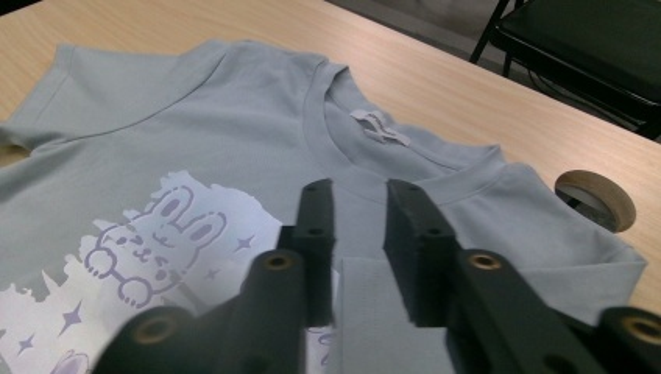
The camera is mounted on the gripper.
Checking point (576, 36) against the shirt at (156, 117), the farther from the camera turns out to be point (576, 36).
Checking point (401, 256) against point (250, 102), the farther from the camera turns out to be point (250, 102).
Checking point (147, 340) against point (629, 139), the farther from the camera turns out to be point (629, 139).
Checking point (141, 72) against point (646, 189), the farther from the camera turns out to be point (141, 72).
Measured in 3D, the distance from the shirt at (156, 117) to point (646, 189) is 36.2 centimeters.
